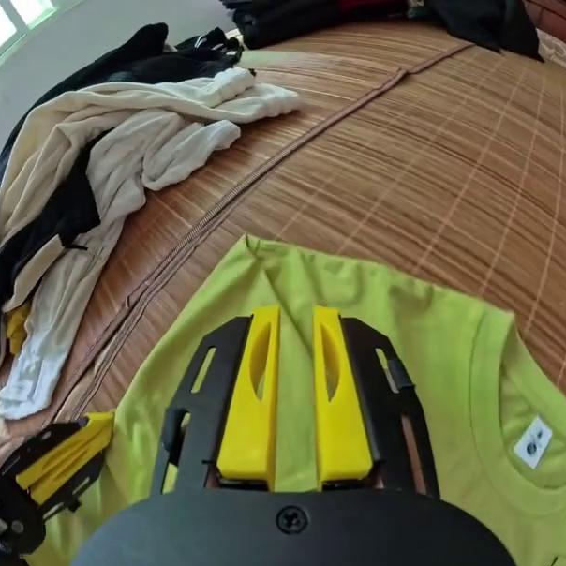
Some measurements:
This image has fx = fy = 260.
Say the depth of point <372, 92>.
1: 69.3 cm
2: 133.0 cm
3: 255.1 cm
4: 36.1 cm
4

Say the depth of point <468, 388>.
1: 153.6 cm
2: 33.9 cm
3: 16.0 cm
4: 72.2 cm
3

Say the depth of point <156, 183>.
1: 33.9 cm
2: 15.8 cm
1

Say the depth of point <290, 430>.
1: 17.9 cm
2: 9.1 cm
1

Say the depth of point <72, 415>.
1: 48.5 cm
2: 11.5 cm
3: 99.6 cm
4: 23.6 cm
4

Say the depth of point <447, 356>.
1: 26.6 cm
2: 40.4 cm
3: 17.5 cm
4: 61.5 cm
3

